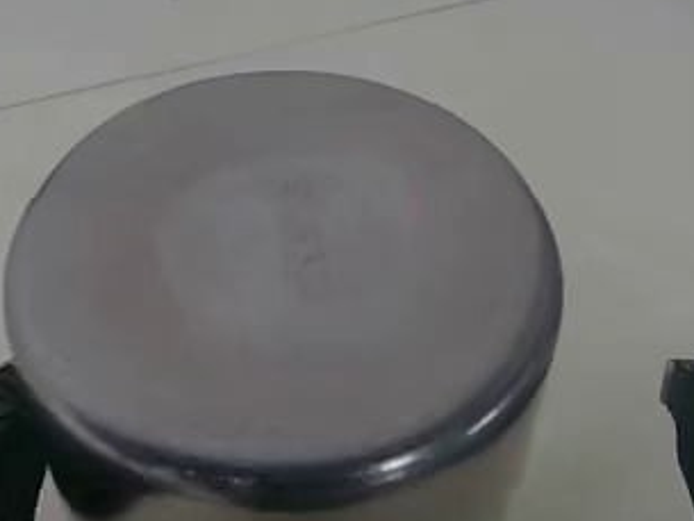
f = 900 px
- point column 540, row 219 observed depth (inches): 3.5
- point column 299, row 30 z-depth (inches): 9.0
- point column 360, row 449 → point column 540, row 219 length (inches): 1.2
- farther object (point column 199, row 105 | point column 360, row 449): point column 199, row 105
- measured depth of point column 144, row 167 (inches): 3.5
